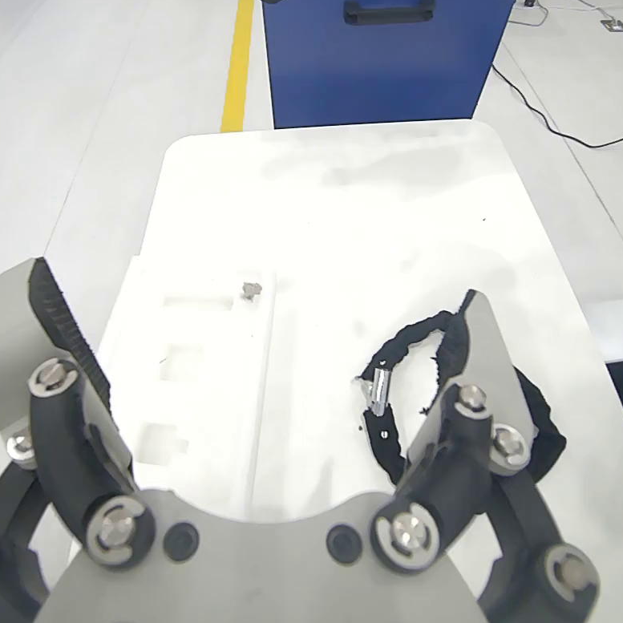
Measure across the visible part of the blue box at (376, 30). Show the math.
Actual size ≈ 40.8 cm
Opposite edges: (266, 37), (505, 24)
Apparent size = √((505 - 266)² + (37 - 24)²) = 239 px
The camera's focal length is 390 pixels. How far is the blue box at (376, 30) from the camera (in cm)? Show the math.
Depth = focal length · actual size / apparent size = 390 · 40.8 / 239 = 66.6 cm
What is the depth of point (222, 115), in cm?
174.3
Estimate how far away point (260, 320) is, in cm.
47.3
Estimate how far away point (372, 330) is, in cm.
48.8
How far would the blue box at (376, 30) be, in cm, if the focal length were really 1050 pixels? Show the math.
Depth = focal length · actual size / apparent size = 1050 · 40.8 / 239 = 179.2 cm
